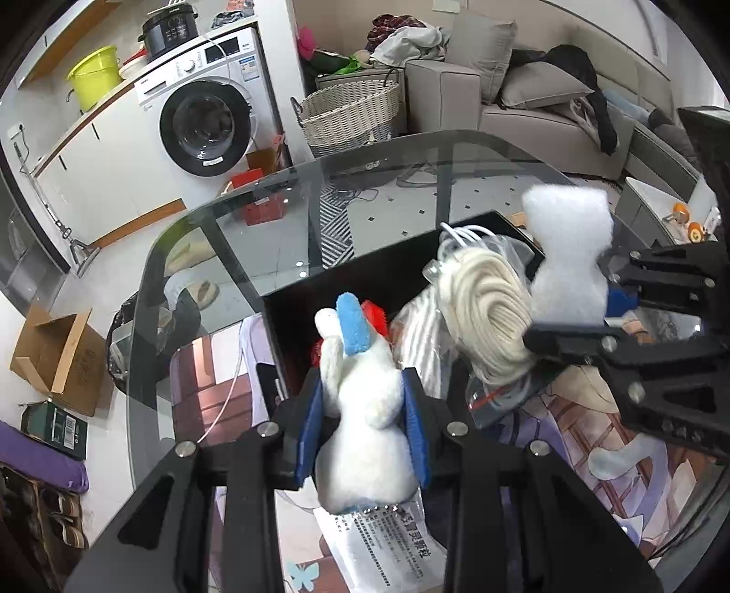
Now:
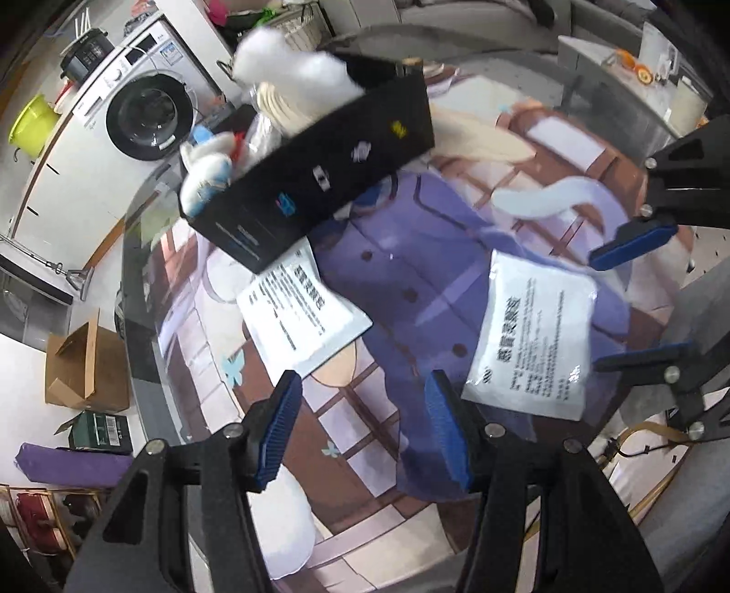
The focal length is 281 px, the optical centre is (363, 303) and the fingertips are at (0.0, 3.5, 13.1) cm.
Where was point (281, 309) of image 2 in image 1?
[377, 547]
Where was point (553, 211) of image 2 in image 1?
[624, 471]
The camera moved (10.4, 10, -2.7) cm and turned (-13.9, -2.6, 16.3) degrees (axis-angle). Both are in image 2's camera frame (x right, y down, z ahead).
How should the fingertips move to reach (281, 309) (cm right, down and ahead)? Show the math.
Same point in image 1: (377, 547)
Lens distortion: too large to triangulate
Depth ≈ 17.7 cm
Right of the camera = (x - centre x) × depth / focal length = (281 - 363) × 17.7 / 281 = -5.2 cm
Down from the camera = (y - centre y) × depth / focal length = (309 - 303) × 17.7 / 281 = 0.4 cm
From the fingertips = (right, down, depth) - fingertips = (-5.2, 0.4, 17.7) - (0.0, 3.5, 13.1) = (-5.2, -3.1, 4.6) cm
Between the fingers? no
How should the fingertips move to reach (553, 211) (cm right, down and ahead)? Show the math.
Same point in image 1: (624, 471)
Lens distortion: too large to triangulate
Depth ≈ 15.0 cm
Right of the camera ≈ 12.8 cm
Down from the camera ≈ -6.2 cm
From the fingertips = (right, down, depth) - fingertips = (12.8, -6.2, 15.0) - (0.0, 3.5, 13.1) = (12.8, -9.7, 1.9) cm
Between the fingers? no
